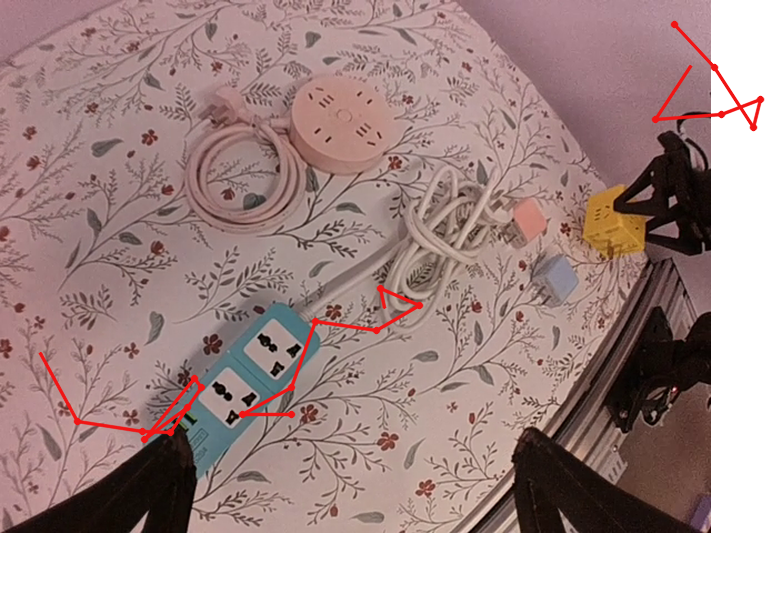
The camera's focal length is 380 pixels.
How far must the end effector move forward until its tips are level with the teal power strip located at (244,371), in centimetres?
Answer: 13.9 cm
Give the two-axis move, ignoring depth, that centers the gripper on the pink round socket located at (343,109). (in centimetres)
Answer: left by 1.0 cm, then up by 7.4 cm
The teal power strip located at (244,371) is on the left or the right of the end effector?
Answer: left
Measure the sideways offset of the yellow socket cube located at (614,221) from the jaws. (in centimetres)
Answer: right by 29.1 cm
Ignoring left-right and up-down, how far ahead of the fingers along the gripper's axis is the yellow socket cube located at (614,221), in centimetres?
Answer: 27.6 cm
